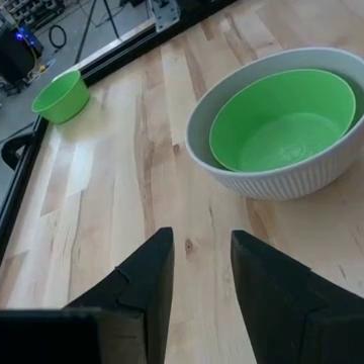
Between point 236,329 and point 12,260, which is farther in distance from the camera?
point 12,260

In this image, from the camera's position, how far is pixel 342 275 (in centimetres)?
23.3

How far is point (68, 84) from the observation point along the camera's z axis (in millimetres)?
746

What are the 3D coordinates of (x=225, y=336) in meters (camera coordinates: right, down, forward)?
(0.032, 0.114, 0.238)

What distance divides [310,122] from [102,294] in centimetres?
29.0

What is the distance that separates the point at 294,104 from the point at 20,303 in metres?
0.363

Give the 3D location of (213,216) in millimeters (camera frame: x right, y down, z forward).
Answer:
(30, 34, 322)

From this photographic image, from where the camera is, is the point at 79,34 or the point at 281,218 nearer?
the point at 281,218

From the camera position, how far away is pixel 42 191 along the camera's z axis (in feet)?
1.695

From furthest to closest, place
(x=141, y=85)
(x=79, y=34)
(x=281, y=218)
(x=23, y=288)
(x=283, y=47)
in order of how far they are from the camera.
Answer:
(x=79, y=34), (x=141, y=85), (x=283, y=47), (x=23, y=288), (x=281, y=218)

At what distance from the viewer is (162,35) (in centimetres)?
69.2

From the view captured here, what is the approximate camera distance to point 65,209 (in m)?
0.451

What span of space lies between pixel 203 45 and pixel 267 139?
360mm

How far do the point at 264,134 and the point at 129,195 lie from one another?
177mm

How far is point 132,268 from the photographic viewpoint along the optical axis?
0.075 m

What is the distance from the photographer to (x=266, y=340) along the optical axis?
0.253ft

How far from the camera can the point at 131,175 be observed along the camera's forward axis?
43.4 cm
